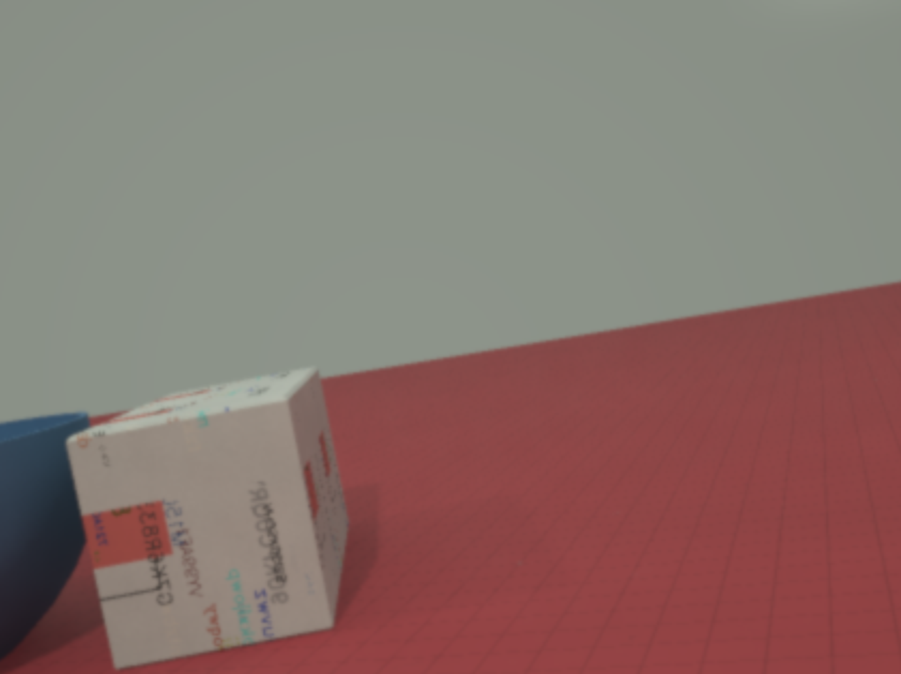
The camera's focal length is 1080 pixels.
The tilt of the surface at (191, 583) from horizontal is 90 deg.
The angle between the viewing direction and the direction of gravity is 88 deg.
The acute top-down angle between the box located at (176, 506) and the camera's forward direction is 3 deg.
